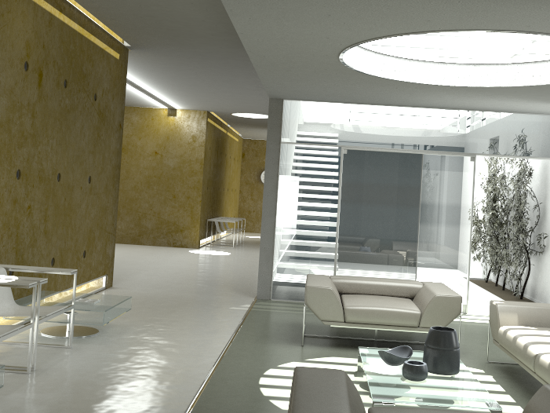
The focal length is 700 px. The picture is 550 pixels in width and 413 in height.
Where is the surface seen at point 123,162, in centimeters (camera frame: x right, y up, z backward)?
(-362, 105, -1672)

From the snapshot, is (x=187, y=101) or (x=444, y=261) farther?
(x=187, y=101)

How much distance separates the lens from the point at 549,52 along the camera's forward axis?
6740 millimetres

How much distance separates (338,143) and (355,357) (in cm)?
374

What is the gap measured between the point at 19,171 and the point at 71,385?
240cm

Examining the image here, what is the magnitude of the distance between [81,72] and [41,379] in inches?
158

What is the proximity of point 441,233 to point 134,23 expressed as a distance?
4714mm

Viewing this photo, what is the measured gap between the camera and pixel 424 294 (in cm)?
689

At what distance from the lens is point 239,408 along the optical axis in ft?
15.2

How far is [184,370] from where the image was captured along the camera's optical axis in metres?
5.50

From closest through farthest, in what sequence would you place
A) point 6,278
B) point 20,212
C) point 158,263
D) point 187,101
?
1. point 6,278
2. point 20,212
3. point 158,263
4. point 187,101

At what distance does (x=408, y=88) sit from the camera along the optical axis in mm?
7774

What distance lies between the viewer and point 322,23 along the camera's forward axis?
5116mm

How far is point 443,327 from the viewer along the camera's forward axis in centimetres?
518

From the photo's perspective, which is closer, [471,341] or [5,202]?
[5,202]

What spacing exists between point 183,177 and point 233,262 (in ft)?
11.5

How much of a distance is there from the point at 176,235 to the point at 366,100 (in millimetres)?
8757

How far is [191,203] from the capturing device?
16.6 m

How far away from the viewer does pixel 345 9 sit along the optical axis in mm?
4683

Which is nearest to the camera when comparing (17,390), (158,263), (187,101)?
(17,390)

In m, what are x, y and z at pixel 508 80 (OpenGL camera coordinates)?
(2.44, 1.32, -7.18)

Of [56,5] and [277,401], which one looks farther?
[56,5]

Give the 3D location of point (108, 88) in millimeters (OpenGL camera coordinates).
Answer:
(-2131, 1516, -8930)
